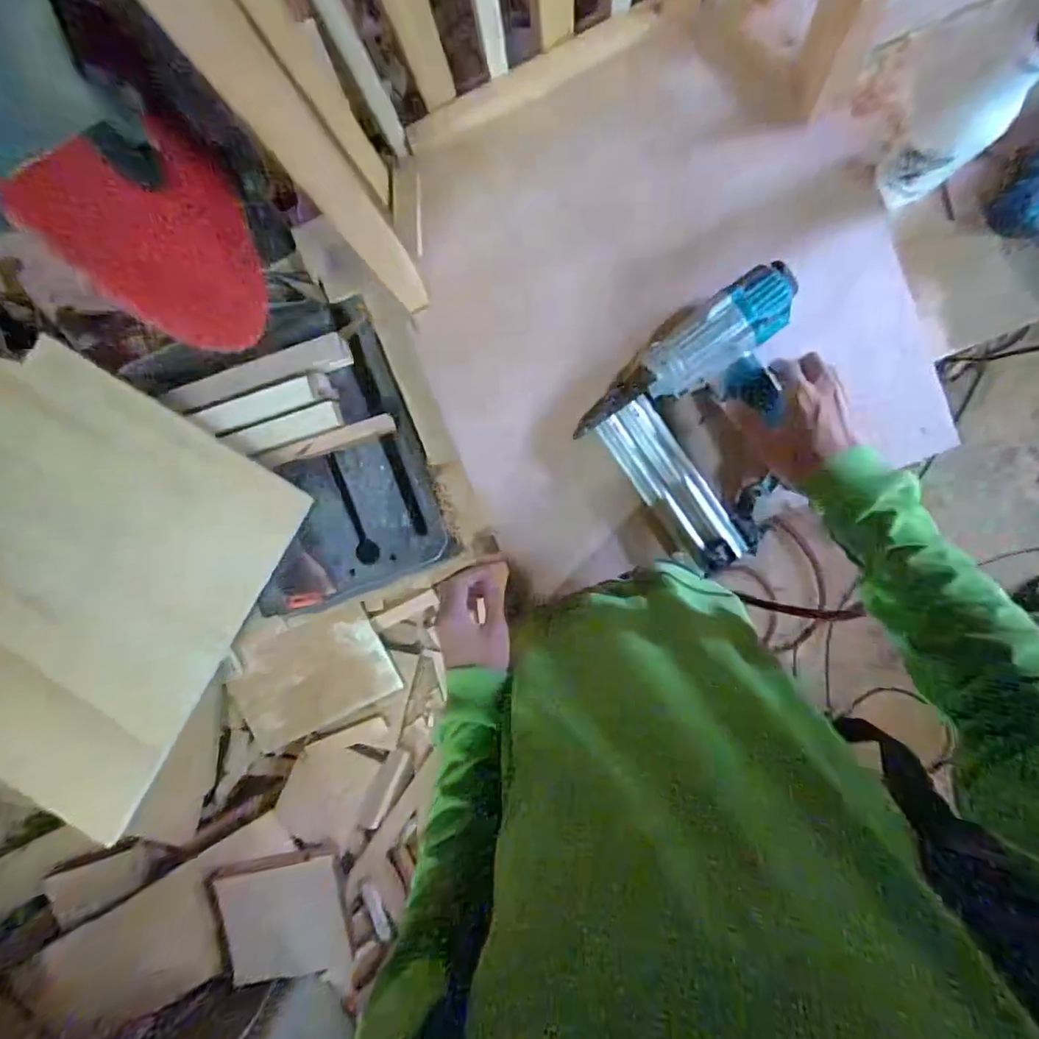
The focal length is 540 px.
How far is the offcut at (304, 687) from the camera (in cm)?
134.7
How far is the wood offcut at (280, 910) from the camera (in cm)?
127.9
